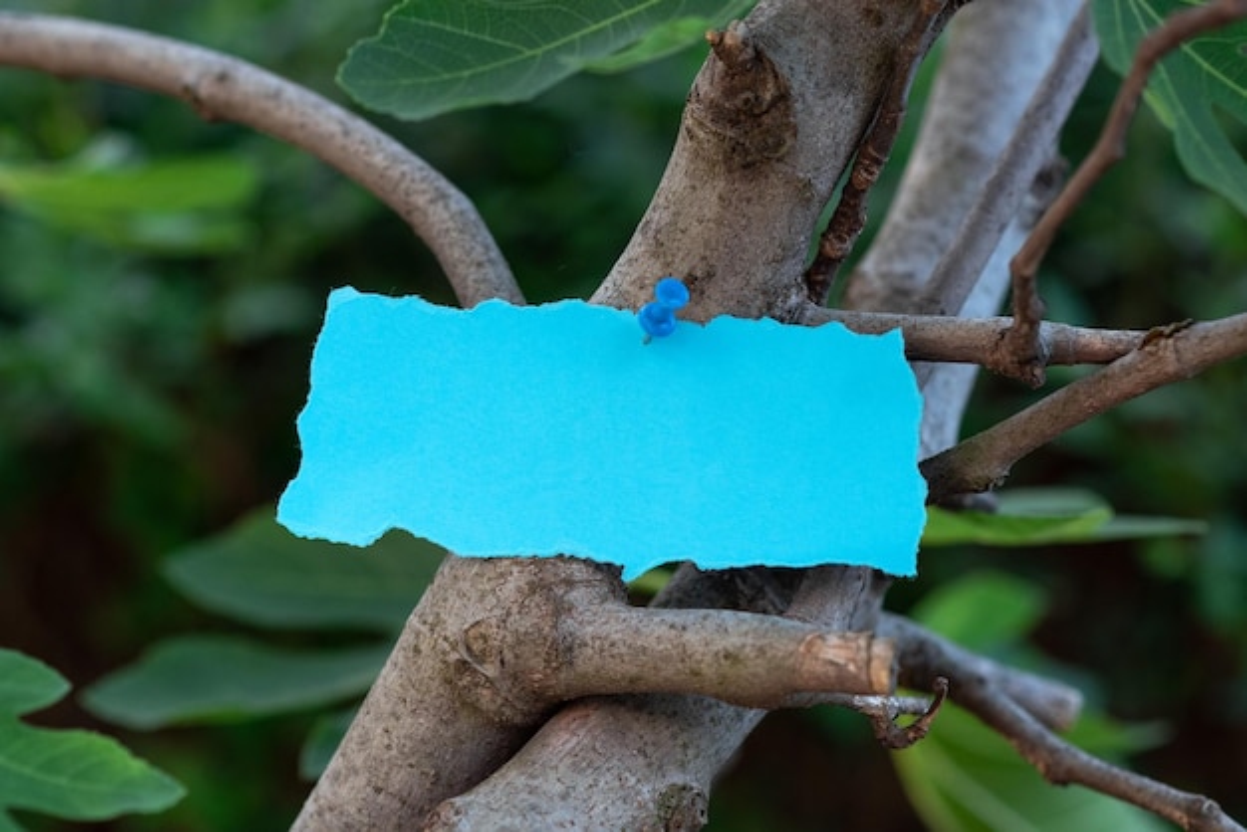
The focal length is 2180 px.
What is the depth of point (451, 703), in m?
0.474
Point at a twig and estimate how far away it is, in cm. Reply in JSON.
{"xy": [981, 337], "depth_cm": 46.6}
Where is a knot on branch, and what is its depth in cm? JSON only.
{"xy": [742, 102], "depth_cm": 46.2}
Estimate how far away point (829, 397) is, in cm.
47.3
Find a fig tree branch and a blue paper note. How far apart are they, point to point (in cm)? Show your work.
Fig tree branch: pixel (700, 655), depth ≈ 43.8 cm
Blue paper note: pixel (608, 438), depth ≈ 47.5 cm
Gap in the image plane ≈ 4.7 cm
Depth gap = 47.5 − 43.8 = 3.7 cm
Straight-line distance = √(gap in the image plane² + depth gap²) = √(4.7² + 3.7²) = 6.0 cm
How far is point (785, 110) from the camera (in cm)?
46.6
